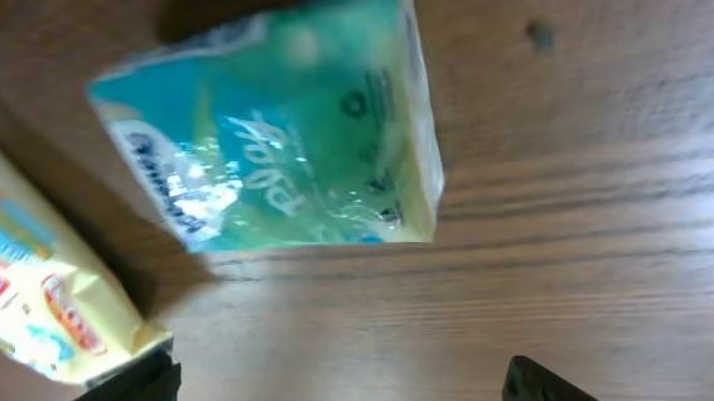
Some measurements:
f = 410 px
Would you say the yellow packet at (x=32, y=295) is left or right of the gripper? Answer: left
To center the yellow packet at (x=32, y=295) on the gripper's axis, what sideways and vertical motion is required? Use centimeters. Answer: left 13, then down 3
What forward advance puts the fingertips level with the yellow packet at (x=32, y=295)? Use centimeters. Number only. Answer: 8
